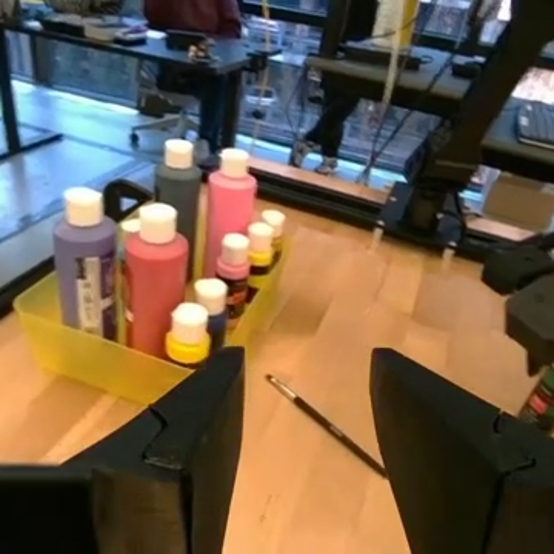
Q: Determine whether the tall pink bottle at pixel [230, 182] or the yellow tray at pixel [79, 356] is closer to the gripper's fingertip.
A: the yellow tray
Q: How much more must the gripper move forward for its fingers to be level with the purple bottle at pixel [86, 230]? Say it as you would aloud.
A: twenty-eight centimetres
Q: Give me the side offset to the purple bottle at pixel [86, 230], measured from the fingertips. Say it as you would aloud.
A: fifteen centimetres left
